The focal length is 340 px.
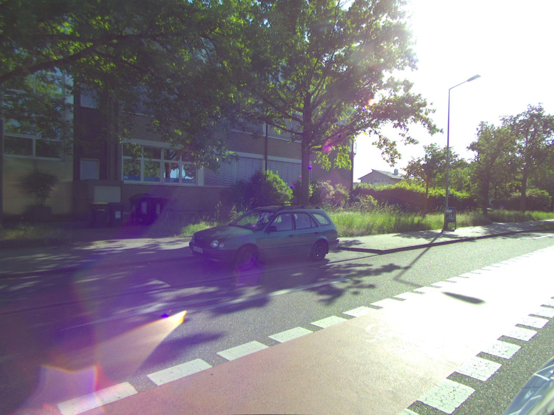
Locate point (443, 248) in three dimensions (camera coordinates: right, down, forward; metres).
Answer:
(5.81, 1.38, 12.17)

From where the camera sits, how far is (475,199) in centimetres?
3690

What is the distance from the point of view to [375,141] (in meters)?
19.0

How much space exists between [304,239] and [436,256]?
4.25 meters

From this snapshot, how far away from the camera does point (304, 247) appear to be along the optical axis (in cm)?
892

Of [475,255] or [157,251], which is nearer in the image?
[157,251]

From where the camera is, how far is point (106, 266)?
24.5 feet

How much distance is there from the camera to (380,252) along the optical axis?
11.0 m

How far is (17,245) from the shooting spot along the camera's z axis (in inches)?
335

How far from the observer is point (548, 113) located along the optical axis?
37.2 meters

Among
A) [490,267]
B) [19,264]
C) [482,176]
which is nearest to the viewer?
[19,264]

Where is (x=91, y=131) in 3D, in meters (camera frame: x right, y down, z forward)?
(-9.79, -3.85, 17.93)

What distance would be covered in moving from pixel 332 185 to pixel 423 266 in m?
17.2

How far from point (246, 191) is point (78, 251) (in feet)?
34.9

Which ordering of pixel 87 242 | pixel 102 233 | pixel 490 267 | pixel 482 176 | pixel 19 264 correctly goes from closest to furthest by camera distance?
pixel 19 264, pixel 490 267, pixel 87 242, pixel 102 233, pixel 482 176

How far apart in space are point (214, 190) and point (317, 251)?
14330mm

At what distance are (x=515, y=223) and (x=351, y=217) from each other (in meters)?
15.6

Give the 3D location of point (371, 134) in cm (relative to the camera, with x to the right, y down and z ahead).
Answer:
(509, -379, 1869)

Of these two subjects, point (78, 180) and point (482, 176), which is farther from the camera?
point (482, 176)

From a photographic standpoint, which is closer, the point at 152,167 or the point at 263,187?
the point at 263,187

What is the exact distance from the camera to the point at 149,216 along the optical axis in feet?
53.3

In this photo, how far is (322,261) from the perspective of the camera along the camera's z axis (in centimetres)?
921

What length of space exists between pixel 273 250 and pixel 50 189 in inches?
531
